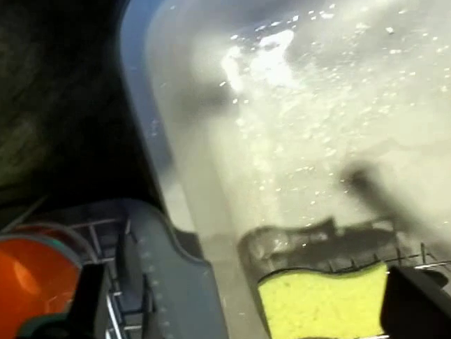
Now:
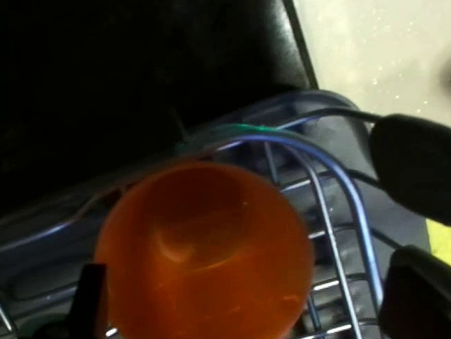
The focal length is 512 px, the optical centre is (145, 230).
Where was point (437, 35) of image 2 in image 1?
[340, 144]
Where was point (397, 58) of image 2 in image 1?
[305, 157]
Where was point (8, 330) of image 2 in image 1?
out of view
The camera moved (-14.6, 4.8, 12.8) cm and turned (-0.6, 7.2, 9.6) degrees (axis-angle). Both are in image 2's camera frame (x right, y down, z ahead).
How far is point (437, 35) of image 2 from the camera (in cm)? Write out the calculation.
Match in image 1: (340, 144)
Lens distortion: small
With the camera's turn undone = (340, 144) rotated by (0.6, -7.2, -9.6) degrees = (253, 117)
Shift in x = 253 − 437 = -184 px
Pixels from centre = 253 − 145 = 108 px
Depth = (focal length × move right − pixels from centre × move ahead) / shift = (512 × (-14.6) − 108 × 12.8) / (-184) = (-7475.2 − 1382.4) / (-184) = -8857.6 / (-184) = 48.1 cm
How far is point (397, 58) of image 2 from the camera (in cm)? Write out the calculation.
Match in image 1: (305, 157)
Lens distortion: small
With the camera's turn undone = (305, 157) rotated by (0.6, -7.2, -9.6) degrees = (223, 134)
Shift in x = 223 − 397 = -174 px
Pixels from centre = 223 − 145 = 78 px
Depth = (focal length × move right − pixels from centre × move ahead) / shift = (512 × (-14.6) − 78 × 12.8) / (-174) = (-7475.2 − 998.4) / (-174) = -8473.6 / (-174) = 48.7 cm
